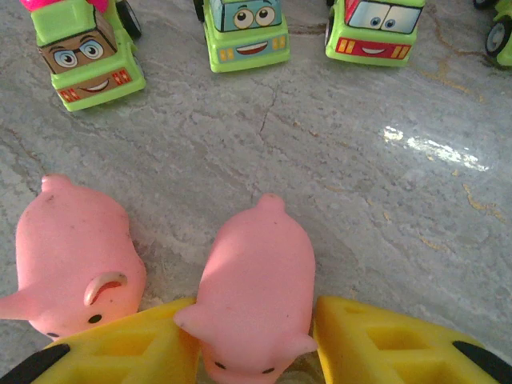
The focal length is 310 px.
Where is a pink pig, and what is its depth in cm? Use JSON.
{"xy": [250, 318], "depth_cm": 7.1}
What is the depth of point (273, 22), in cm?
10.4
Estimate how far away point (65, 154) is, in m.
0.116
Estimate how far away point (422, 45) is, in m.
0.118
